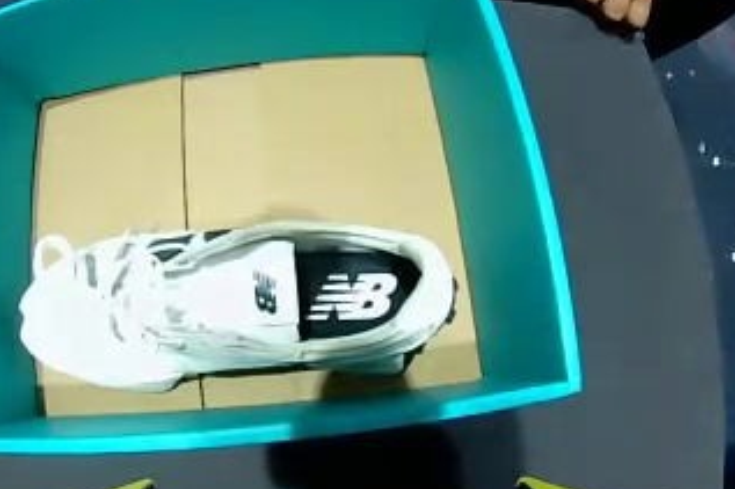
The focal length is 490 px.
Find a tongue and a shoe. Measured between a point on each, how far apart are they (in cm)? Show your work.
Tongue: at (242, 290), depth ≈ 25.8 cm
Shoe: at (128, 311), depth ≈ 26.8 cm
Gap in the image plane ≈ 7.1 cm
Depth gap = 26.8 - 25.8 = 1.0 cm
Total distance = √(gap in the image plane² + depth gap²) = √(7.1² + 1.0²) = 7.2 cm
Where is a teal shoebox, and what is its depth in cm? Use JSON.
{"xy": [284, 1], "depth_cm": 30.2}
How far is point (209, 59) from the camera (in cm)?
36.0
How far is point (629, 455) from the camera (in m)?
0.37
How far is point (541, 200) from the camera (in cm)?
24.1
